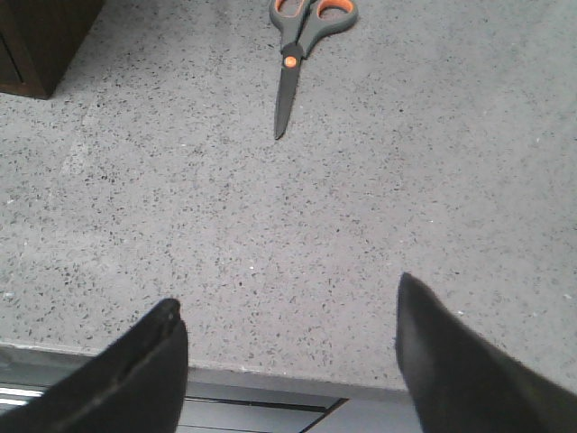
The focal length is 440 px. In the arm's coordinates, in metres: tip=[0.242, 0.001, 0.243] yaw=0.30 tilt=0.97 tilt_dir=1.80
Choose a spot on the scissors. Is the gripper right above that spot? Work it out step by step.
Scissors: at (303, 29)
Where the gripper would land: (269, 421)
Offset right in the picture ≈ 0.025 m
Offset up in the picture ≈ 0.315 m
Picture right, in the arm's axes = (cos(yaw), sin(yaw)) = (cos(0.30), sin(0.30)) = (0.955, 0.296)
Picture up, in the arm's axes = (-sin(yaw), cos(yaw)) = (-0.296, 0.955)
Move = offset right · picture right + offset up · picture up = 0.025 · (0.955, 0.296) + 0.315 · (-0.296, 0.955) = (-0.069, 0.308) m
New position = tip + move = (0.242, 0.001) + (-0.069, 0.308) = (0.173, 0.309) m
Length of the move = √((-0.069)² + 0.308²) = 0.316 m
Lined up (within 0.02 m)? 0.316 ≥ 0.02, so no
